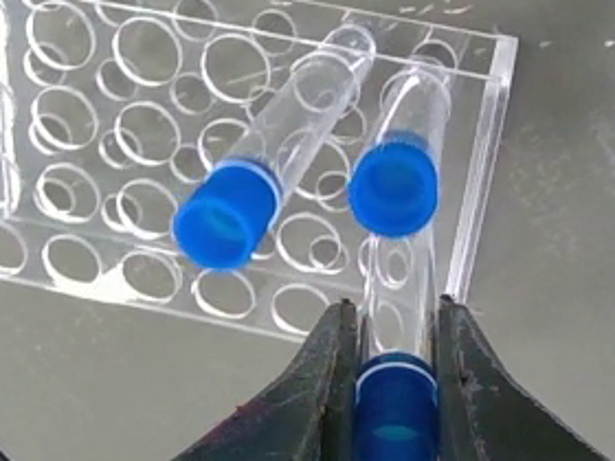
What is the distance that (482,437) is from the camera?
8.7 centimetres

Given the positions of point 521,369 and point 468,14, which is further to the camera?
point 521,369

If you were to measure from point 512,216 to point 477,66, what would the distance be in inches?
1.59

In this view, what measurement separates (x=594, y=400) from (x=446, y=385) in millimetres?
148

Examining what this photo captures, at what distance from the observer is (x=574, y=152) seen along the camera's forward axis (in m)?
0.202

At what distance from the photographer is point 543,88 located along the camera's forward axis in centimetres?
19.7

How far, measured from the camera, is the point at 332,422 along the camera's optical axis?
0.095 m

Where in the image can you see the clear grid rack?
[51, 143]

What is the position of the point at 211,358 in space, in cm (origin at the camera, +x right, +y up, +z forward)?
(-2.8, -3.8, 26.3)

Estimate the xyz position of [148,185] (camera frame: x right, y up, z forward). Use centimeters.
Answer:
(-3.9, 1.1, 22.1)

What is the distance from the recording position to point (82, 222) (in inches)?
8.56

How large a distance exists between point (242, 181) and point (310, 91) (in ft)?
0.178

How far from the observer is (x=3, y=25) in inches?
8.64

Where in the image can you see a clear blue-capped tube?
(396, 413)

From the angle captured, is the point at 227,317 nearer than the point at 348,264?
No

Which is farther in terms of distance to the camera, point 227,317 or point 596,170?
point 227,317

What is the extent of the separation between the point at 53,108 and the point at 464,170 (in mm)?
104

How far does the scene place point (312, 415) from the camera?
0.095 meters

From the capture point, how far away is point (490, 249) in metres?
0.221
